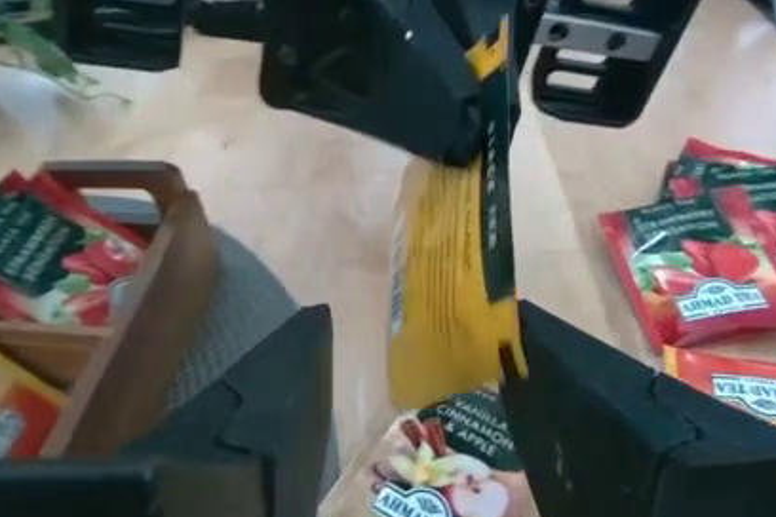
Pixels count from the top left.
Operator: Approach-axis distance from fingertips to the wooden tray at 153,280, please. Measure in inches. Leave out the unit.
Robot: 4.8
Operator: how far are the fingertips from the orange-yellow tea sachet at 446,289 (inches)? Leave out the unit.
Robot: 0.3
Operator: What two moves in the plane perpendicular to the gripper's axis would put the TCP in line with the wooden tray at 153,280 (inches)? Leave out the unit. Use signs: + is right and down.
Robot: [-3.5, 2.1]
